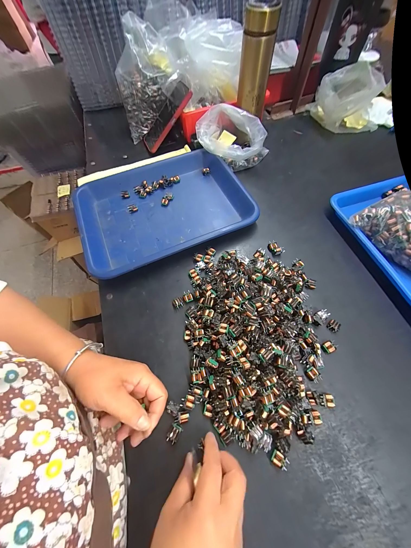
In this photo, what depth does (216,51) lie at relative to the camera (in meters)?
0.447

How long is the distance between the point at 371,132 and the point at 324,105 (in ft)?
0.491

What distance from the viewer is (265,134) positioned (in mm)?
434

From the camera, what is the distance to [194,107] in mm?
518

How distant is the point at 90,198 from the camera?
45.2cm

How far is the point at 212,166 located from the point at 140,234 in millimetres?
243

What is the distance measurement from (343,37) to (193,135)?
0.406 m

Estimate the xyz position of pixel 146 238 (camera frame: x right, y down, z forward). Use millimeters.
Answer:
(-120, -72, 410)

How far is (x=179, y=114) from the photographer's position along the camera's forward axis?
485mm

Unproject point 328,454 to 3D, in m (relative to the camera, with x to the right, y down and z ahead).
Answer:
(0.155, 0.227, 0.253)

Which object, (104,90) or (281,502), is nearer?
(281,502)

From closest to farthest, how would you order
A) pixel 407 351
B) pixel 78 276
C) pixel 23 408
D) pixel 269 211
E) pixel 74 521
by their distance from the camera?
pixel 74 521, pixel 23 408, pixel 407 351, pixel 269 211, pixel 78 276

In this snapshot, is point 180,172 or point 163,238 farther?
point 180,172

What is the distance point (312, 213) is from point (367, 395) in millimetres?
335

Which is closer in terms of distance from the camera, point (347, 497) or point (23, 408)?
point (23, 408)

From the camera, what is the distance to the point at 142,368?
24.5cm

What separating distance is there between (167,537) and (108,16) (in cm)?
96.6

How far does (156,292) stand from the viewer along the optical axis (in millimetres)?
361

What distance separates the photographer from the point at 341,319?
12.97 inches

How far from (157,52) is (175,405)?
74.1cm

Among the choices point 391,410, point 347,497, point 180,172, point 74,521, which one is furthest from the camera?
point 180,172

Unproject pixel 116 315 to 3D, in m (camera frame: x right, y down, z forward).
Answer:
(-0.152, 0.071, 0.342)

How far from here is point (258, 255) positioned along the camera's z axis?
35.1cm
